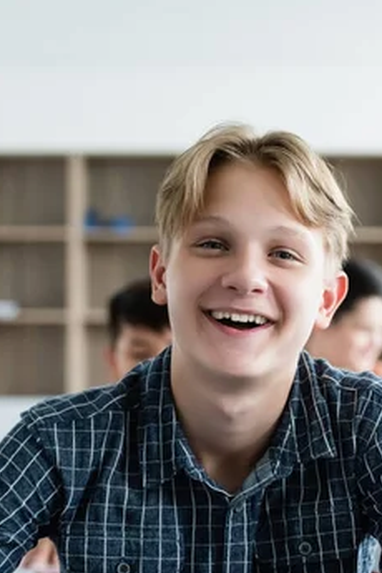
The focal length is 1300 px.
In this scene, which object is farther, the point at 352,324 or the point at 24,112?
the point at 24,112

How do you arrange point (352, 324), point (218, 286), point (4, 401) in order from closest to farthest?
point (218, 286), point (352, 324), point (4, 401)

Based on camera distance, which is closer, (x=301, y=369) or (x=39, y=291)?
(x=301, y=369)

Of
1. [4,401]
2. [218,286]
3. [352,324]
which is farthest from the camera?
[4,401]

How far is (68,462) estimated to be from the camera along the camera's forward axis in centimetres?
141

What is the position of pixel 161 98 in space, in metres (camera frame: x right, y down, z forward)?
(-0.14, -0.89, 6.24)

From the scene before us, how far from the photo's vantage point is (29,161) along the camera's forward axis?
6343 mm

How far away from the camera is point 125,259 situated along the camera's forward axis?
20.6ft

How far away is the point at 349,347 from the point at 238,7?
9.88ft

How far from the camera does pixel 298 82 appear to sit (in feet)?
20.5

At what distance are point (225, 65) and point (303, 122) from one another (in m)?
0.46

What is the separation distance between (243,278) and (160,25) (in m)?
4.89

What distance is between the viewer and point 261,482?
140 centimetres

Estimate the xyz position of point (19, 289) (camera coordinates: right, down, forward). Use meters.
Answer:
(-0.83, 0.02, 6.29)

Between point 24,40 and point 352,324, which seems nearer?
point 352,324

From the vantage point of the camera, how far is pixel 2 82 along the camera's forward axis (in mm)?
6262

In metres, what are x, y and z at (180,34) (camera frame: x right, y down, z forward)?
(-0.05, -1.18, 6.13)

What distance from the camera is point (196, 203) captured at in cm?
138

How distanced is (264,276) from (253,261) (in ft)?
0.07

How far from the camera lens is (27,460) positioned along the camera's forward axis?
139cm

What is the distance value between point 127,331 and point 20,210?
321 centimetres

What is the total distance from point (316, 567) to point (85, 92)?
16.5ft

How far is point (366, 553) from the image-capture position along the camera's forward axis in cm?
149
